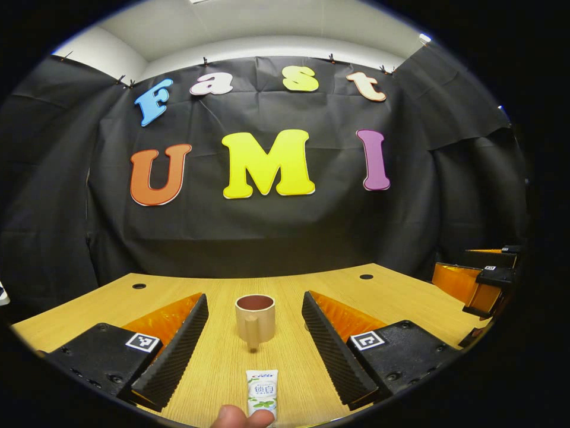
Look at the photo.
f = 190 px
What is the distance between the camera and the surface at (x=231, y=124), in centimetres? 66.4 cm
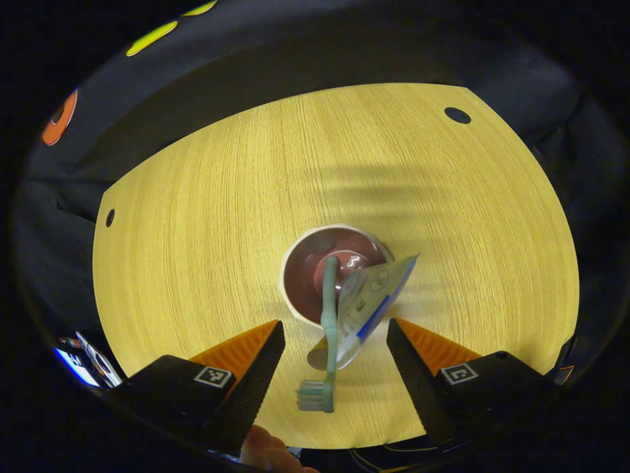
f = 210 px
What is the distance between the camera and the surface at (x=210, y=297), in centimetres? 24.7 cm
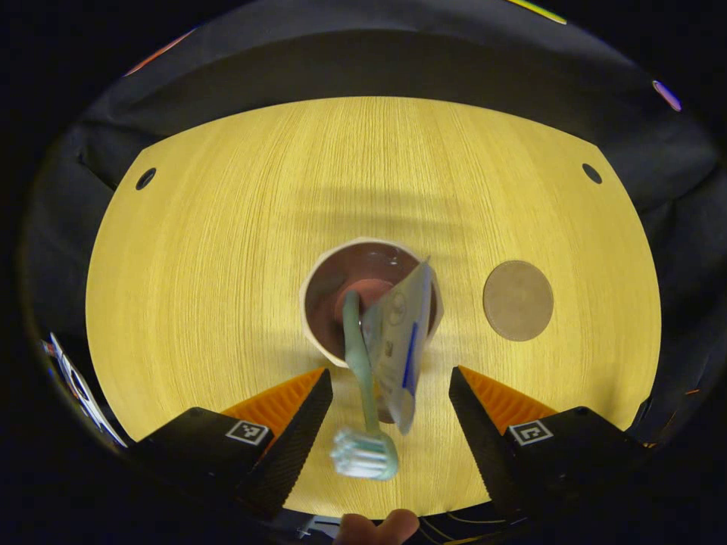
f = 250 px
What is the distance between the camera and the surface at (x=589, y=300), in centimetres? 24.2 cm
